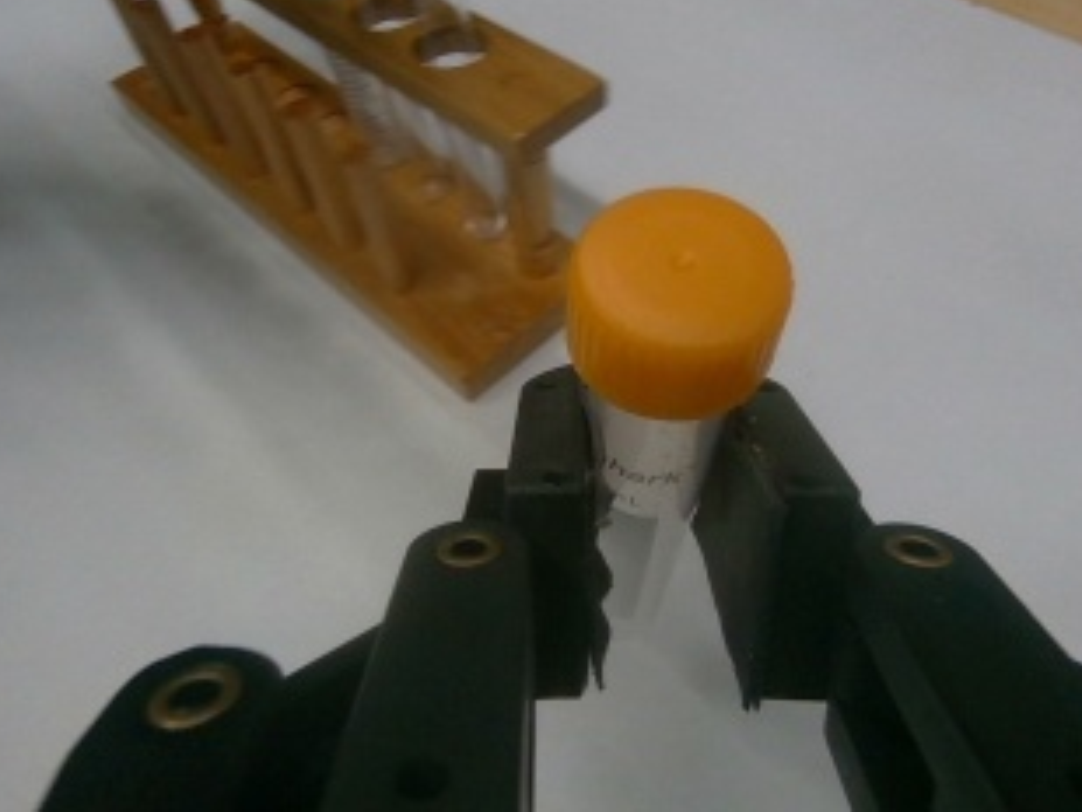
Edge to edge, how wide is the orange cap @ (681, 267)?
16 millimetres
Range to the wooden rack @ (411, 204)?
285 millimetres
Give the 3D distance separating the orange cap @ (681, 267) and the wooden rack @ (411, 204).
246 millimetres
